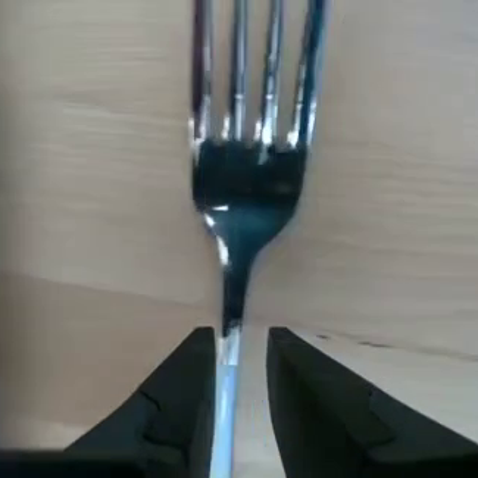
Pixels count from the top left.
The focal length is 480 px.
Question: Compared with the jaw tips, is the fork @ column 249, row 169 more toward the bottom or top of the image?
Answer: top

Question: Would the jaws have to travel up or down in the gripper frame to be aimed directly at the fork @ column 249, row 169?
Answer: up

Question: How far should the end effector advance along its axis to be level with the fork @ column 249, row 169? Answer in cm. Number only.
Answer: 2.1

